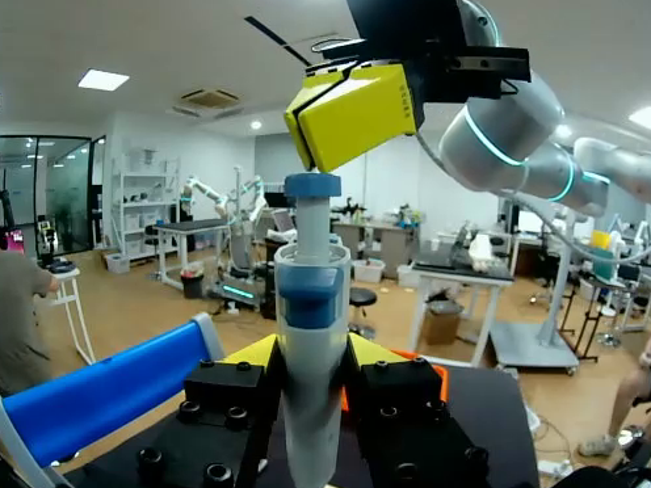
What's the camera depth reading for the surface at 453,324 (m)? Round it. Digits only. 2.1
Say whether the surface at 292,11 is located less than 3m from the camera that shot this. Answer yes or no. yes
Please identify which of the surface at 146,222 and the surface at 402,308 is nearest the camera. surface at 402,308
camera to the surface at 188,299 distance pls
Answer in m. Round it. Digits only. 2.7
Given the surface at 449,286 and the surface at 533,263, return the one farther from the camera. surface at 533,263
